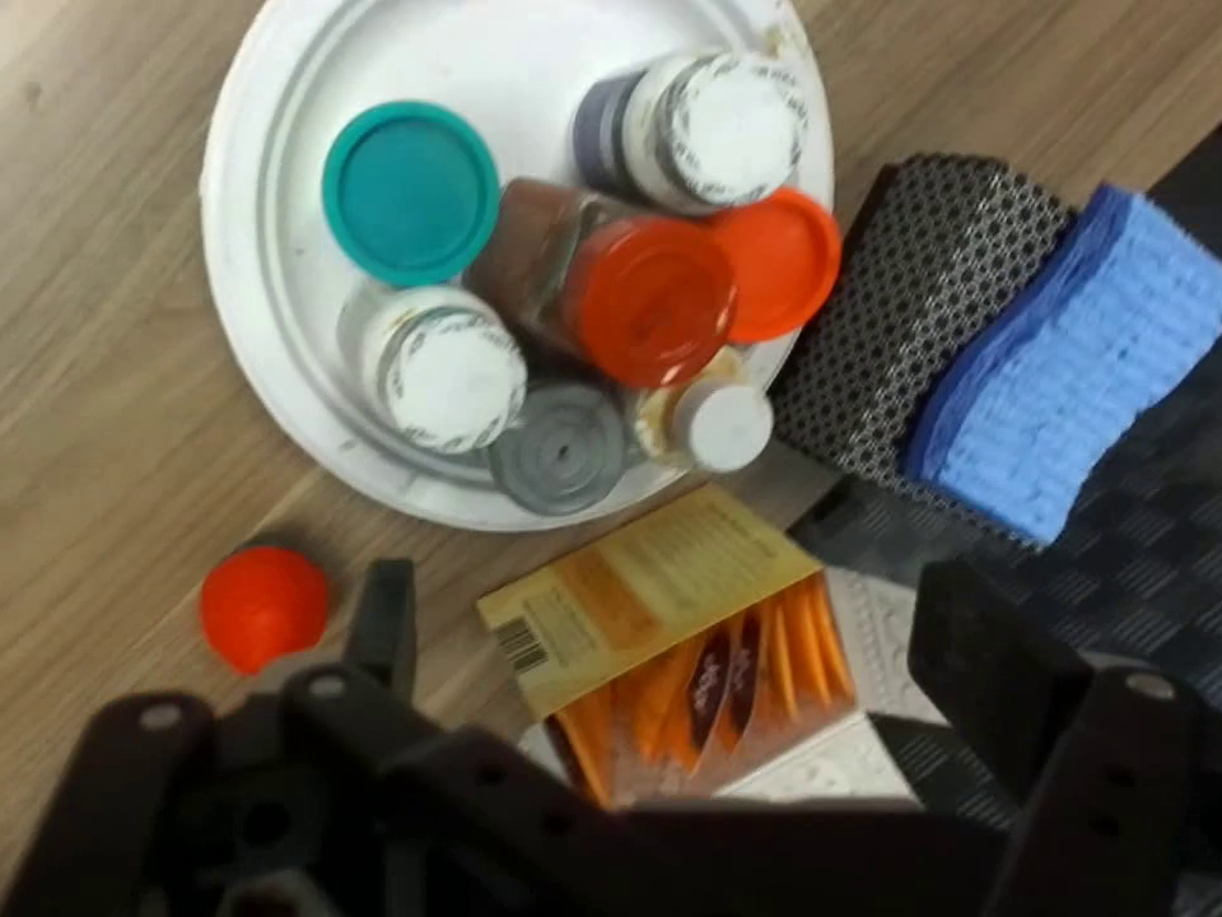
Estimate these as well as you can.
[request] the red ball, width
Answer in centimetres. A rough figure will do. Return JSON.
[reply] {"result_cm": 4}
[request] How far does the red ball lie from the point of view of this shot in centimetres? A rough figure will do. Return JSON.
[reply] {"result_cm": 31}
